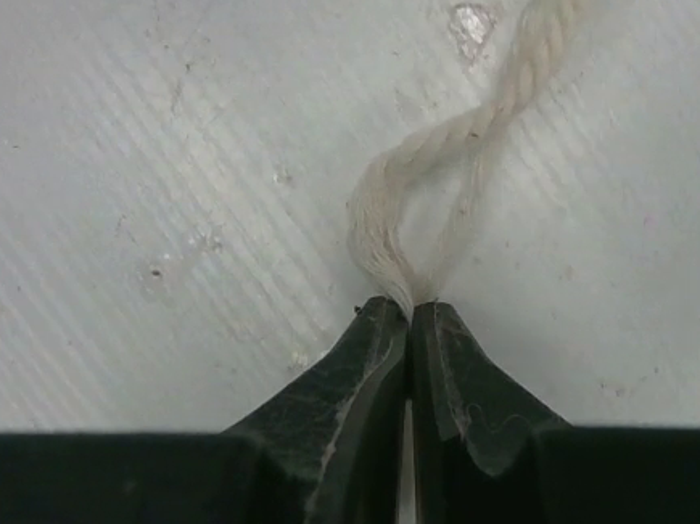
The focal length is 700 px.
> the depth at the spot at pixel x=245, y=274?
6.1 inches
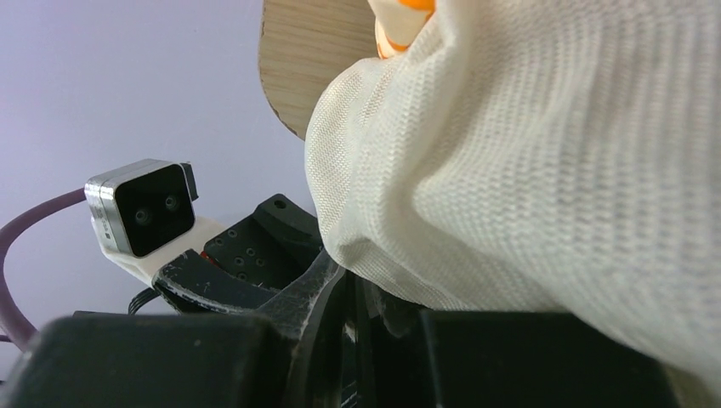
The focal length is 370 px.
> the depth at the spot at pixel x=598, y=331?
1.3 inches
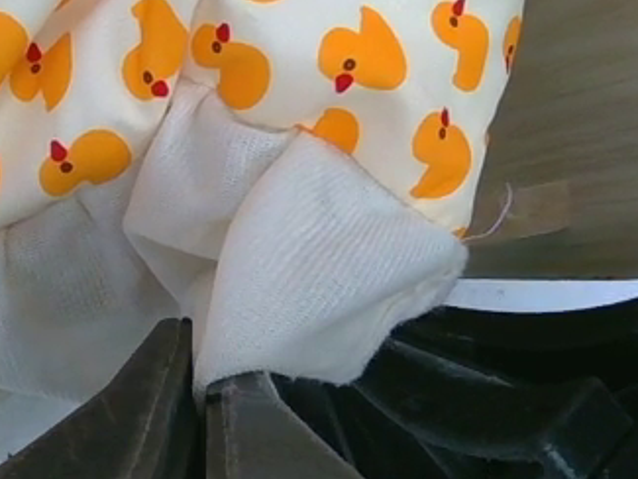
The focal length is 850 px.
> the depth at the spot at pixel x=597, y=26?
8.6 inches
